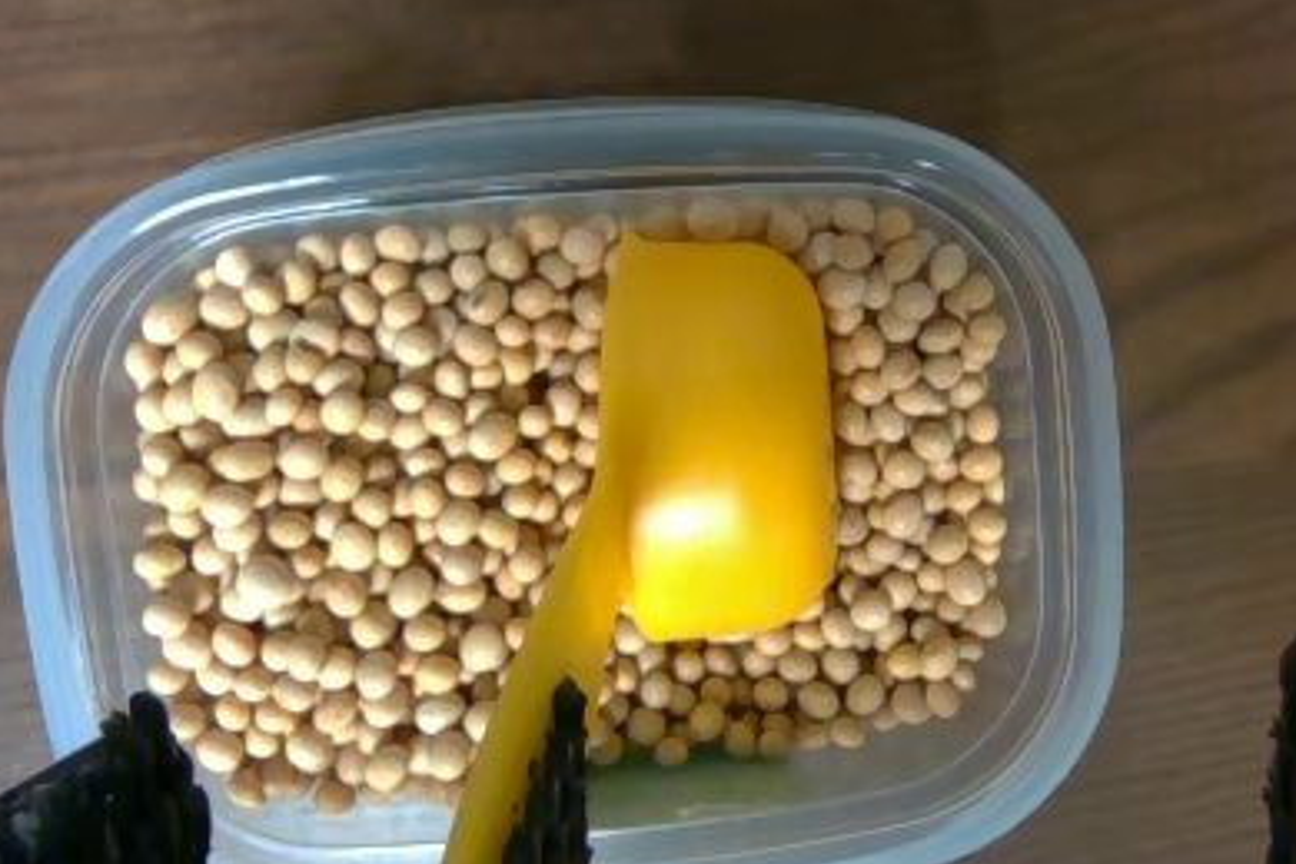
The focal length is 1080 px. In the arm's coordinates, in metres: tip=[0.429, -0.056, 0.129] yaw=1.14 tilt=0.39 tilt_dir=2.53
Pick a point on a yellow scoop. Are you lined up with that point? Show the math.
Yellow scoop: at (702, 536)
Where the gripper would land: (674, 620)
Offset right in the image ≈ 0.003 m
Offset up in the image ≈ 0.013 m
Image right, in the arm's axes = (cos(yaw), sin(yaw)) = (cos(1.14), sin(1.14)) = (0.418, 0.909)
Image up, in the arm's axes = (-sin(yaw), cos(yaw)) = (-0.909, 0.418)
Move = offset right × image right + offset up × image up = 0.003 × (0.418, 0.909) + 0.013 × (-0.909, 0.418) = (-0.011, 0.008) m
New position = tip + move = (0.429, -0.056) + (-0.011, 0.008) = (0.418, -0.048) m
Length of the move = √((-0.011)² + 0.008²) = 0.014 m
Lined up (within 0.02 m)? 0.014 < 0.02, so yes
